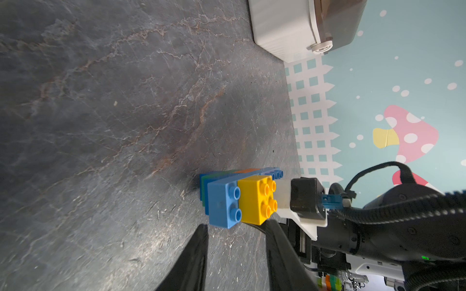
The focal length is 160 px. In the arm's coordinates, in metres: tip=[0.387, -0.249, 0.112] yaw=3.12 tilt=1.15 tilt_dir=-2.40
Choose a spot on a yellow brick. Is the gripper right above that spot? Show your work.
Yellow brick: pixel (258, 204)
Going straight down, the gripper lands at: (144, 215)
Offset right in the picture ≈ 0.034 m
Offset up in the picture ≈ 0.011 m
Picture right, in the arm's axes = (cos(yaw), sin(yaw)) = (cos(3.12), sin(3.12)) = (-1.000, 0.022)
Picture up, in the arm's axes = (-sin(yaw), cos(yaw)) = (-0.022, -1.000)
Move = offset right × picture right + offset up × picture up = 0.034 × (-1.000, 0.022) + 0.011 × (-0.022, -1.000) = (-0.034, -0.010) m
Goal = tip + move = (0.387, -0.249) + (-0.034, -0.010) = (0.353, -0.259) m
Length of the move = √((-0.034)² + (-0.010)²) = 0.035 m
Lined up (within 0.02 m)? 0.035 ≥ 0.02, so no
